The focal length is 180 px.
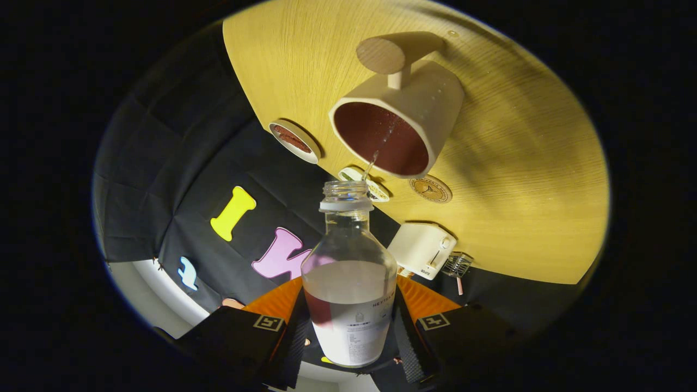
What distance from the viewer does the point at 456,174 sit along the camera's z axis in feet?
0.84

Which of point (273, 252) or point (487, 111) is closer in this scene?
point (487, 111)

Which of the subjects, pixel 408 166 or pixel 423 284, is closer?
pixel 408 166

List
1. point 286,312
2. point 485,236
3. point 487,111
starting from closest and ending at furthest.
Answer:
point 286,312
point 487,111
point 485,236

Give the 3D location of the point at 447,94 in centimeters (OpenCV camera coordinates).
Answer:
(8.4, -11.1, 11.4)

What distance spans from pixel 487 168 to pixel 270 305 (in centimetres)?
29.8

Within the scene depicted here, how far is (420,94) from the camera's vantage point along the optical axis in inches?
4.01

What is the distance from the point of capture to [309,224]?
746 millimetres

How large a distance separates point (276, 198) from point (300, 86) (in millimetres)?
581

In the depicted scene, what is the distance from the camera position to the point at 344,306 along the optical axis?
8.7cm

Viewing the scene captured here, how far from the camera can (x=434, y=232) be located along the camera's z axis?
441mm

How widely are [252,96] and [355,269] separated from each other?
2.111ft

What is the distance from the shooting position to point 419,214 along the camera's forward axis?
0.49 meters

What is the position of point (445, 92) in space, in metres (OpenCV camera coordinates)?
(0.080, -0.111, 0.111)

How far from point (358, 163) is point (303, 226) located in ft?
1.43

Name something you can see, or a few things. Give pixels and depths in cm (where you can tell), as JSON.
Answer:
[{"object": "cup", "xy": [400, 117]}, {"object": "bottle", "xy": [348, 289], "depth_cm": 8.9}, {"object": "desk", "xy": [523, 180]}]

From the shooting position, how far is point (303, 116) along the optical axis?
386 mm

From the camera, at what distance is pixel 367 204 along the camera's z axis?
0.11 meters
